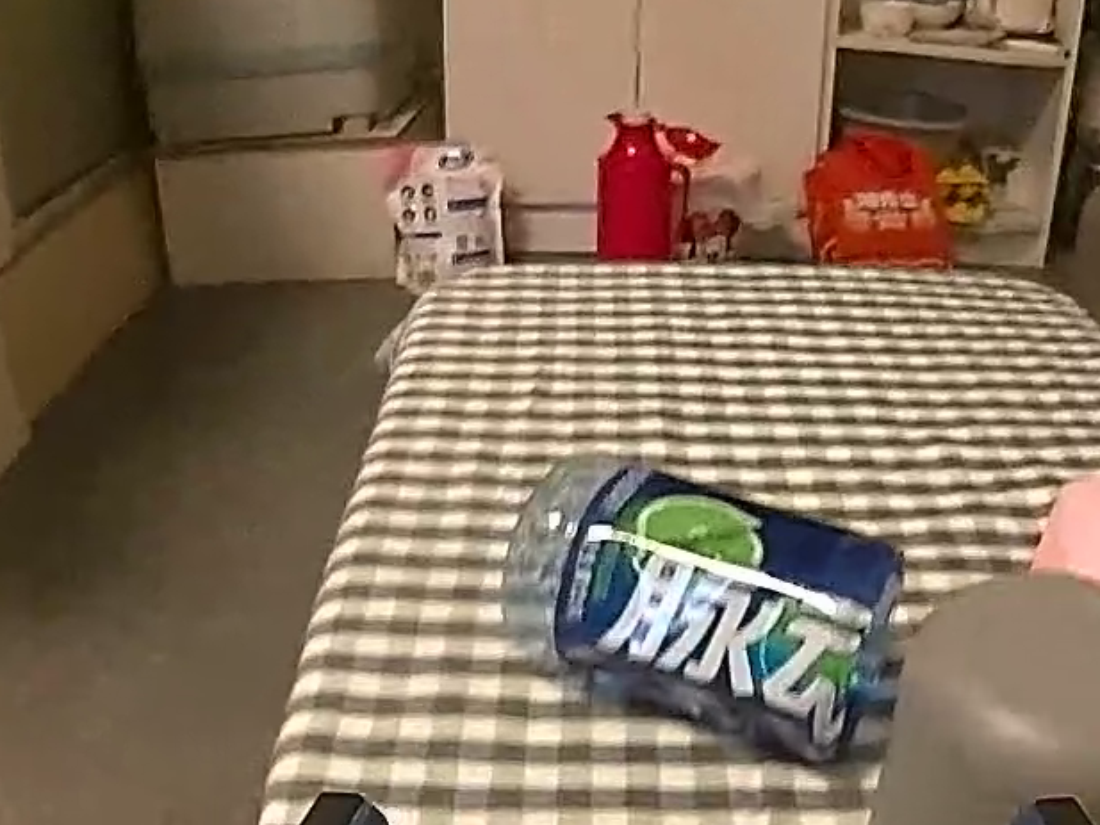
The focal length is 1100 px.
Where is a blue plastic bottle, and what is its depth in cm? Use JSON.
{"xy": [740, 617], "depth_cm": 30.4}
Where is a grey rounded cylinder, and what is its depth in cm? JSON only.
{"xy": [1038, 681], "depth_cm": 21.6}
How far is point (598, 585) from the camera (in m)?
0.316
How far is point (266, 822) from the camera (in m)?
0.299
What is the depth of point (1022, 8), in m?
1.954
